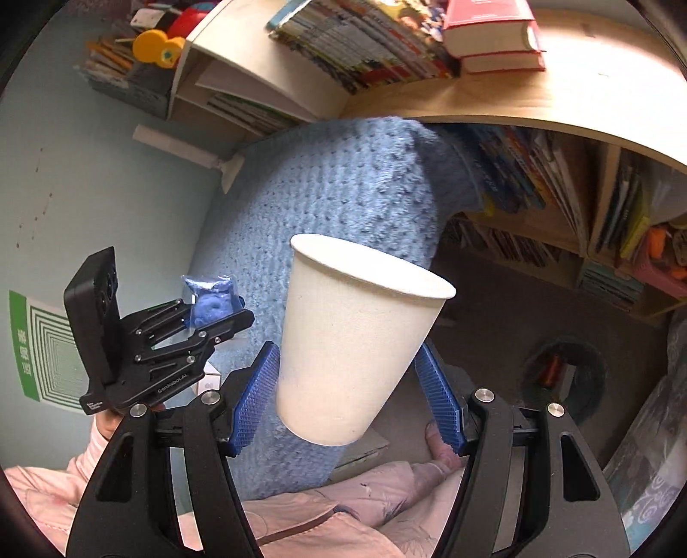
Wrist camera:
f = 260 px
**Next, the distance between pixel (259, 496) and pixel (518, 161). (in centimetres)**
71.3 cm

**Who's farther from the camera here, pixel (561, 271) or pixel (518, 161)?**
pixel (561, 271)

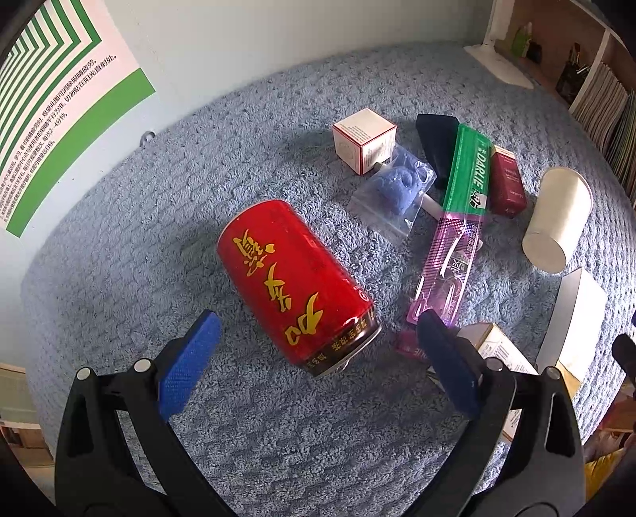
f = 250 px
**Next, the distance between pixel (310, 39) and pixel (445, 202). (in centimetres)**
30.2 cm

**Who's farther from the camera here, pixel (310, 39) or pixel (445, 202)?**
pixel (310, 39)

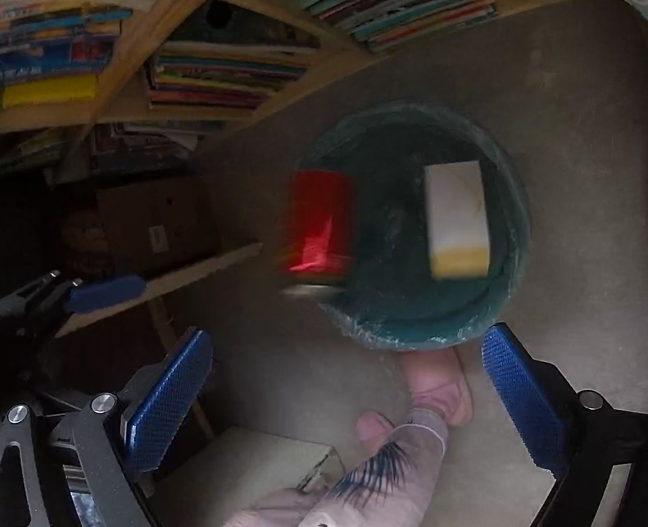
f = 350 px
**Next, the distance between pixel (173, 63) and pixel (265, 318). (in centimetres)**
58.4 cm

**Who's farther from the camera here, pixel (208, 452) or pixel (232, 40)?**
pixel (208, 452)

